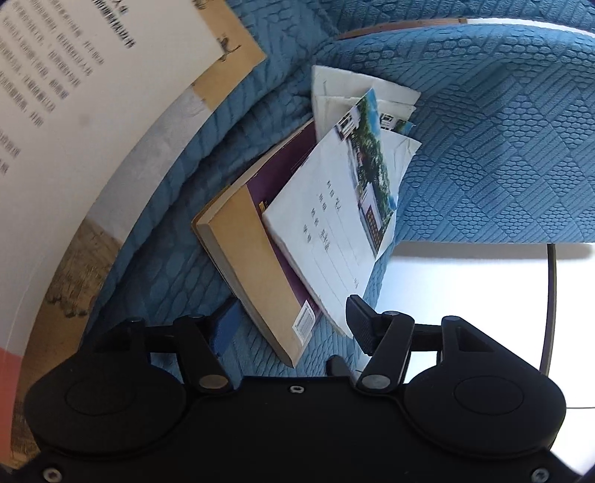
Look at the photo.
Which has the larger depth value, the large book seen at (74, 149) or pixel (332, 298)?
The farther one is pixel (332, 298).
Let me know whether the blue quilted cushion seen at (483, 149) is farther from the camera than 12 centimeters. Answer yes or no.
yes
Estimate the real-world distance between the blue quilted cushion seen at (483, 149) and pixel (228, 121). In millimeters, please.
~311 millimeters
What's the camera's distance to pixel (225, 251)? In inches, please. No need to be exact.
6 inches.
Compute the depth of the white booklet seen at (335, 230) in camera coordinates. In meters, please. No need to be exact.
The camera is 0.23 meters from the white booklet seen at (335, 230).
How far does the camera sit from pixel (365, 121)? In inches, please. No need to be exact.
About 10 inches.
